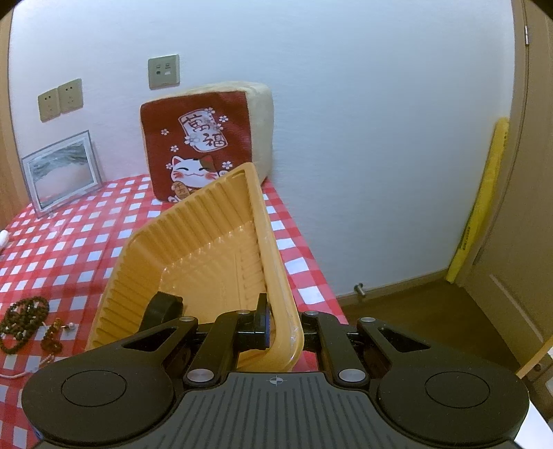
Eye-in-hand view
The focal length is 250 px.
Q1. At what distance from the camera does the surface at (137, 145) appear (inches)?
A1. Approximately 24.1 in

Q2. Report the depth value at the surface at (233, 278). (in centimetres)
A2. Approximately 23.4 cm

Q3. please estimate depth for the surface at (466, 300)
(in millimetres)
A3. Approximately 1197 mm

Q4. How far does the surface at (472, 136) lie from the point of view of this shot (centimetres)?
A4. Approximately 83.7 cm

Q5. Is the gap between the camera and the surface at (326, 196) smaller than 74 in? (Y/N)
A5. Y

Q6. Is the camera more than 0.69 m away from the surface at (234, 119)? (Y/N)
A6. N

